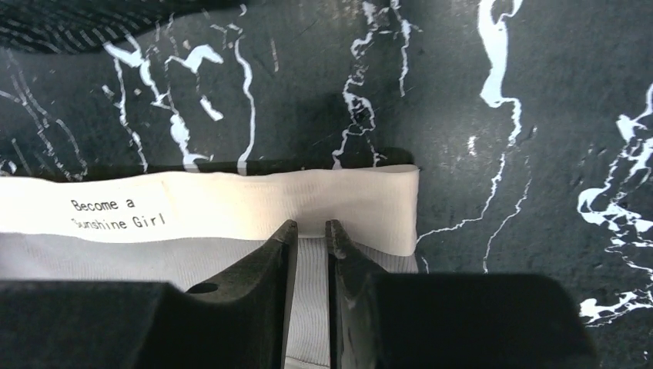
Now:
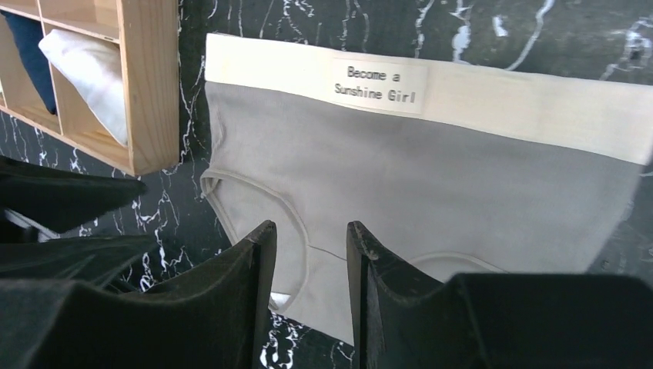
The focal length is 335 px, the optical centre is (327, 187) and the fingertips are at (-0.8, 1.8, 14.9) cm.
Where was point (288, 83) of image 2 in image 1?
[22, 224]
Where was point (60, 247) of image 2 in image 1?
out of view
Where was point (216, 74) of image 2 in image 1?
out of view
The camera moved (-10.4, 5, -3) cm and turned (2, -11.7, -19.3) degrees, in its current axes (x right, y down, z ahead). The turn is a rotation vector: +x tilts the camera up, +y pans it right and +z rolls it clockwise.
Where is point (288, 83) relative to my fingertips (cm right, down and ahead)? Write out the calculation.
Match in image 1: (22, 224)
Lens distortion: small
Corrected for the turn = (22, 224) rotated by (-2, 11.7, 19.3) degrees = (130, 152)
Disparity in x = 130 − 288 = -158 px
Pixels from centre = 130 − 327 = -197 px
Depth = (focal length × move right − pixels from centre × move ahead) / disparity = (335 × (-10.4) − (-197) × (-3)) / (-158) = (-3484 − 591) / (-158) = -4075 / (-158) = 25.8 cm
Right of the camera = (x − centre x) × depth / focal length = (288 − 327) × 25.8 / 335 = -3.0 cm
Down from the camera = (y − centre y) × depth / focal length = (83 − 187) × 25.8 / 335 = -8.0 cm
Offset = (right, down, depth) − fingertips = (-3.0, -8.0, 25.8) − (-0.8, 1.8, 14.9) = (-2.2, -9.8, 10.9) cm
Between the fingers? no
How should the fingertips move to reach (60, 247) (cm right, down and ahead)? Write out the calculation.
Match in image 1: out of view, so can't triangulate
Depth by eye ≈ 20.0 cm
Right of the camera ≈ -16.2 cm
Down from the camera ≈ 3.6 cm
Offset = (right, down, depth) − fingertips = (-16.2, 3.6, 20.0) − (-0.8, 1.8, 14.9) = (-15.4, 1.8, 5.1) cm
Between the fingers? no
